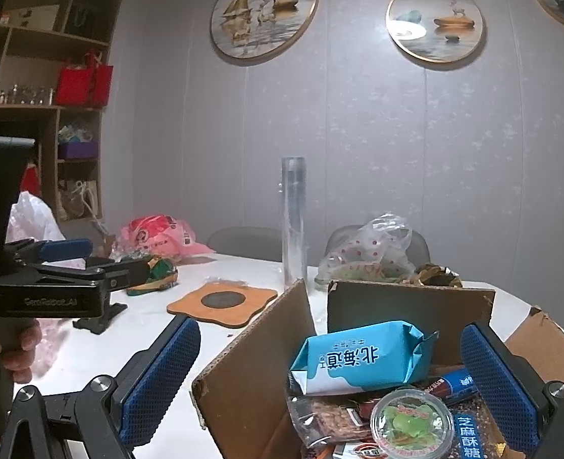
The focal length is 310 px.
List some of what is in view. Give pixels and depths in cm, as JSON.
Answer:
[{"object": "open brown cardboard box", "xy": [247, 372], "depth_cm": 15.4}]

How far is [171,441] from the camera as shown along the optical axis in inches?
10.45

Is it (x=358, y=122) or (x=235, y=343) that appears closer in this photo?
(x=235, y=343)

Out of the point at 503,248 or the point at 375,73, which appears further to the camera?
the point at 375,73

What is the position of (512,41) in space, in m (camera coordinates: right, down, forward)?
(0.872, -0.760, 0.801)

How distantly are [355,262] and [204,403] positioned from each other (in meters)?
0.501

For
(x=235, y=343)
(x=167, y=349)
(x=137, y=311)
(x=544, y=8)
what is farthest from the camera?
(x=544, y=8)

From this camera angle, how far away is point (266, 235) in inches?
46.03

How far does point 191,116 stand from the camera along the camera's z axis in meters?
1.514

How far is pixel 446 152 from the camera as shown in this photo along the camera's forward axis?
1.028 m

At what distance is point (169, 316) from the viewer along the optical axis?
577mm

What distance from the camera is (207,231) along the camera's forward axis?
5.133 ft

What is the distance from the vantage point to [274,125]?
4.347ft

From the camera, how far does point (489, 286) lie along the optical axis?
65.4cm

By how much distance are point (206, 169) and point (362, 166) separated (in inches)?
30.41

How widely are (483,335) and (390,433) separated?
89mm

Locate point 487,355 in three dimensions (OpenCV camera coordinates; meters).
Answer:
(0.064, 0.041, 0.077)

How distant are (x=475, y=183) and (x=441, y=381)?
3.511ft
